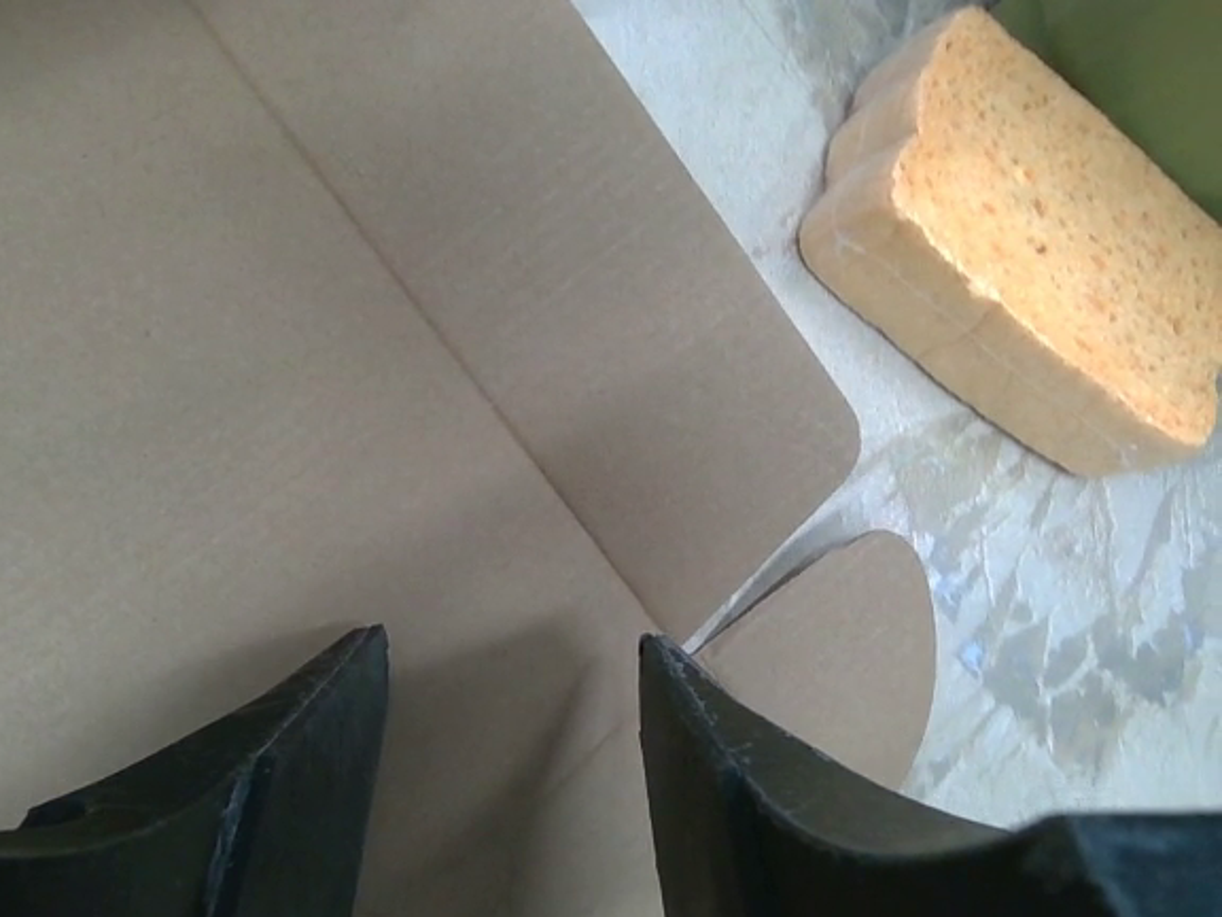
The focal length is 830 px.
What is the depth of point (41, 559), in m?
0.132
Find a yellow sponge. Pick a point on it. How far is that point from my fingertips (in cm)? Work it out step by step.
Where the fingertips would meet: pixel (510, 653), depth ≈ 14.8 cm
Yellow sponge: pixel (989, 221), depth ≈ 18.5 cm
Ahead = object depth - fingertip depth = 18.5 - 14.8 = 3.7 cm
Right of the fingertips ≈ 10.6 cm
Down from the fingertips ≈ -9.1 cm
Total distance = √(ahead² + right² + down²) = √(3.7² + 10.6² + (-9.1)²) = 14.5 cm
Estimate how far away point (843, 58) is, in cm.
22.3
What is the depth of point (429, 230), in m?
0.167
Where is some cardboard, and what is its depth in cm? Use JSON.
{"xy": [219, 398], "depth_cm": 14.7}
